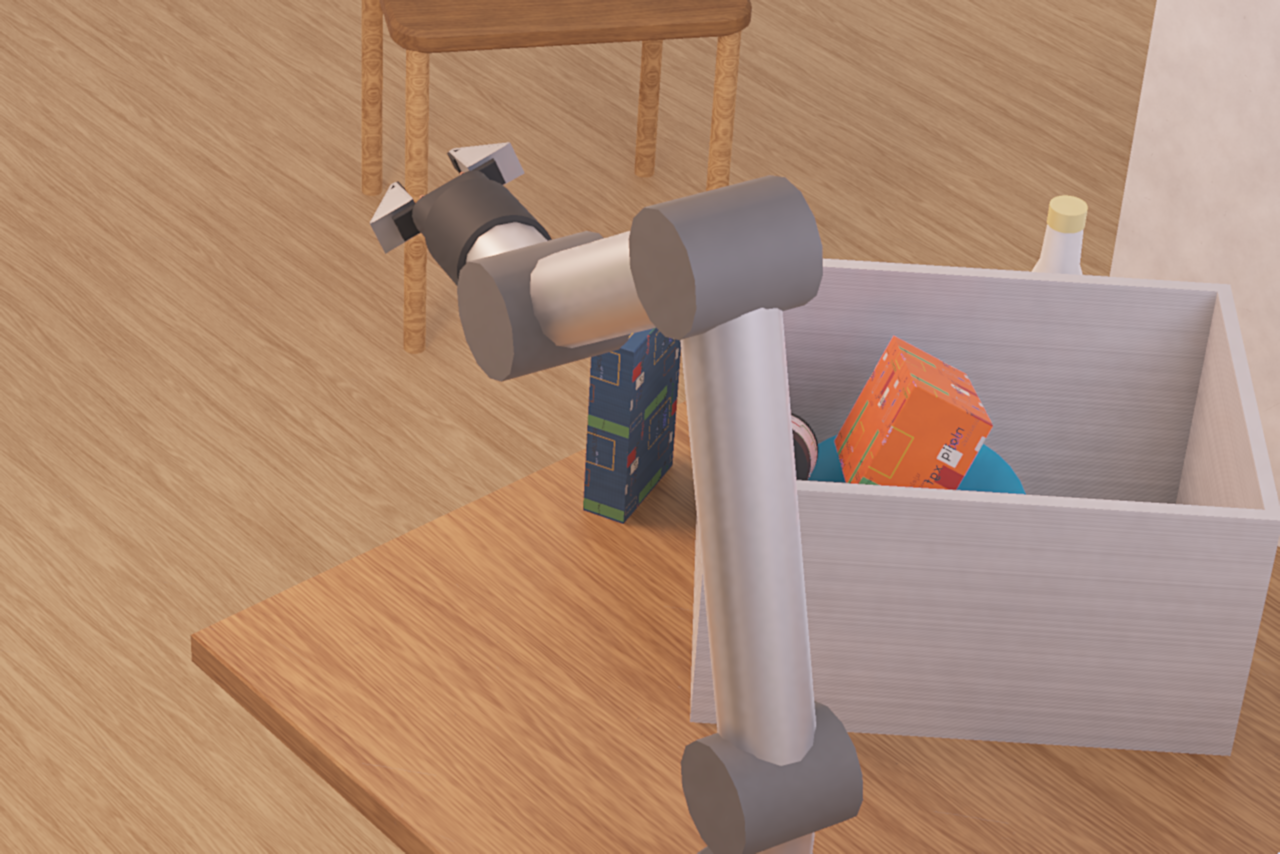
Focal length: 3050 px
[request] How far from the box at (630,423) is pixel (1110,123)?
[reply] 2.18 m.
[request] depth of pixel (391,239)
[reply] 2.22 m.
[request] How far away does pixel (1184,414) sit from the point where this was shot?
[reply] 2.43 m.
[request] Is the box at (630,423) farther from the camera than pixel (465,299), or is it the other way around?
[reply] The box at (630,423).
[request] What's the z-distance of pixel (1110,123) from the camera?
[reply] 4.41 m.
[request] Where along the depth axis is pixel (576,430), counting from the camera?
[reply] 3.73 m.
